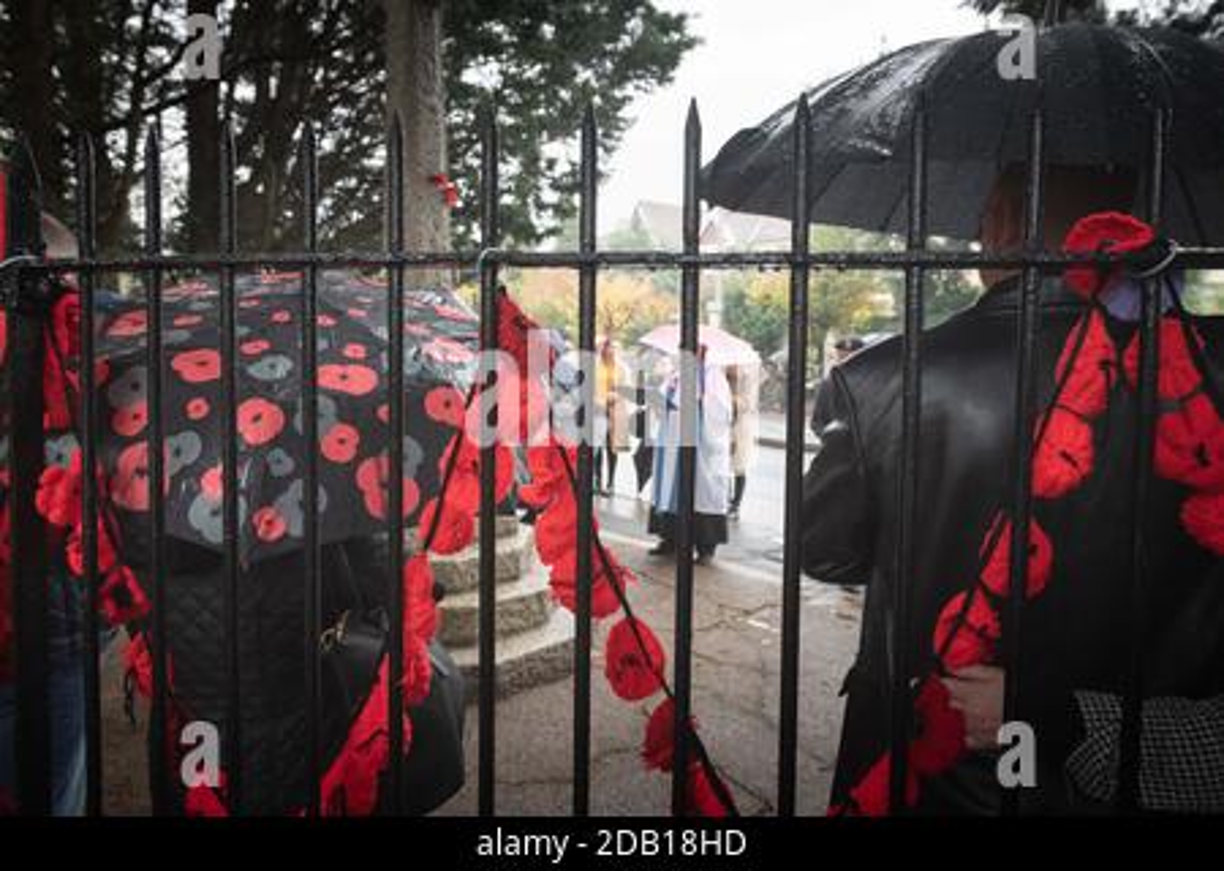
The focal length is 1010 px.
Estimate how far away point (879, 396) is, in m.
1.97
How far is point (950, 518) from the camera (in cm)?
192.9
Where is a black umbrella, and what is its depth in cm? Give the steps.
Location: (281, 406)
Edge pixels: (102, 442), (471, 374)
Size in the image = sqrt((471 - 102)^2 + (442 - 374)^2) = 375 px
Real size: about 82.3 cm
Depth = focal length * real size / size in the image = 1010 * 82.3 / 375 = 221.7 cm
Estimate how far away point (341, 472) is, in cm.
219.7
